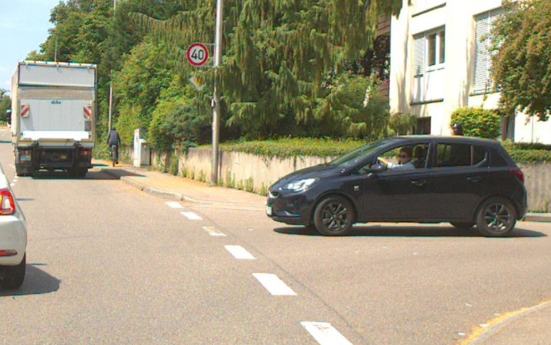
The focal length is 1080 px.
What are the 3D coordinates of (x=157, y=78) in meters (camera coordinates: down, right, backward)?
(-3.44, -4.52, -41.35)

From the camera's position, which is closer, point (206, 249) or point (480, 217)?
point (206, 249)

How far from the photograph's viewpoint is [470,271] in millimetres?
12629

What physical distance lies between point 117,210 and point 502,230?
757 cm

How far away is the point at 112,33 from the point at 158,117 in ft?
53.7

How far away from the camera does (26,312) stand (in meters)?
9.03

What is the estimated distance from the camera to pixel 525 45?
2235cm

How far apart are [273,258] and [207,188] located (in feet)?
43.9

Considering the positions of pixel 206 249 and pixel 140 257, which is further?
pixel 206 249

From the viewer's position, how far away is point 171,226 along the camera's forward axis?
1775 cm

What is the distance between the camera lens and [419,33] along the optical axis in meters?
35.4

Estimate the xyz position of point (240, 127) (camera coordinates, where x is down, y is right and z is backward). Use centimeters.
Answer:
(-124, -104, -3159)

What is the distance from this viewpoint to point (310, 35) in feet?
97.9

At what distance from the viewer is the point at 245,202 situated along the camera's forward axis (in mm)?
22769

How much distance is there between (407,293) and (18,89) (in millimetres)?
25777

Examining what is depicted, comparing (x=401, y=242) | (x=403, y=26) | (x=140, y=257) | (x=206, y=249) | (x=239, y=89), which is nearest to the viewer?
(x=140, y=257)

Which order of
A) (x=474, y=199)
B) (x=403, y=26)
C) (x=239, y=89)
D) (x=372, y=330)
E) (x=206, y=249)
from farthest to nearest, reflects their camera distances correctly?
(x=403, y=26) > (x=239, y=89) > (x=474, y=199) > (x=206, y=249) > (x=372, y=330)

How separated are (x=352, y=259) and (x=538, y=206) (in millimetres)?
7770

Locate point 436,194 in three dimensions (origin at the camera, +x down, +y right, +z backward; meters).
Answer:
(0.31, 2.41, -16.74)

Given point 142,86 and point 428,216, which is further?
point 142,86

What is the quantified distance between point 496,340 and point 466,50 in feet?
78.4

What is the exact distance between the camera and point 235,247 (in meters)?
14.7

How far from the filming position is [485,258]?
13.9m
